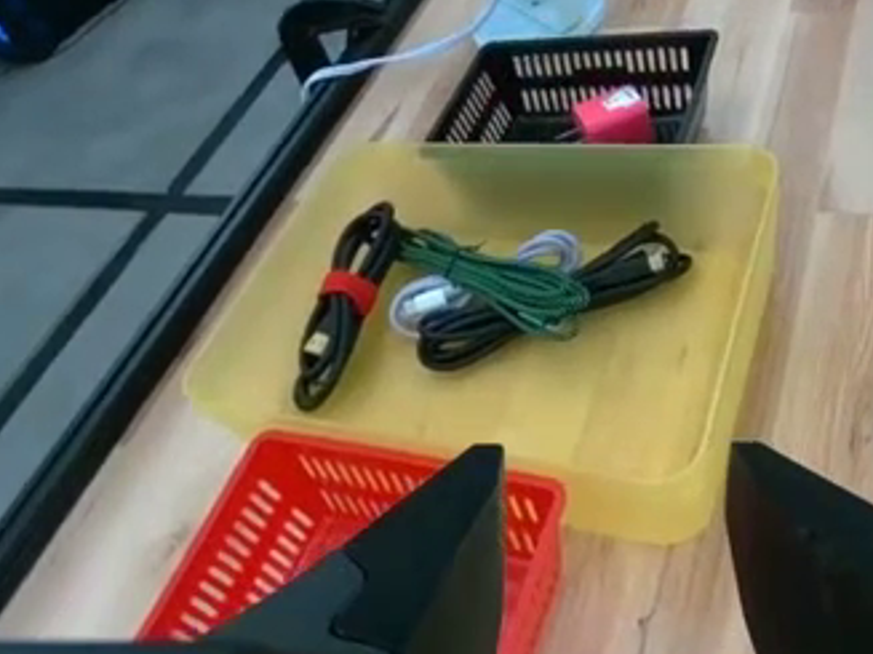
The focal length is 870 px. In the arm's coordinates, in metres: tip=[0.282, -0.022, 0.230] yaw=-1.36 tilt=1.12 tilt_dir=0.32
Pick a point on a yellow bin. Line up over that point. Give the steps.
Yellow bin: pixel (567, 423)
Where the gripper would land: below the picture
Error right in the picture ≈ -0.053 m
Error up in the picture ≈ 0.194 m
Picture right, in the arm's axes = (cos(yaw), sin(yaw)) = (cos(-1.36), sin(-1.36)) = (0.209, -0.978)
Picture up, in the arm's axes = (-sin(yaw), cos(yaw)) = (0.978, 0.209)
Move = error right · picture right + error up · picture up = -0.053 · (0.209, -0.978) + 0.194 · (0.978, 0.209) = (0.179, 0.092) m
Goal = tip + move = (0.282, -0.022) + (0.179, 0.092) = (0.461, 0.070) m
Distance to move = √(0.179² + 0.092²) = 0.201 m
Lined up before moving (within 0.02 m)? 0.201 ≥ 0.02, so no
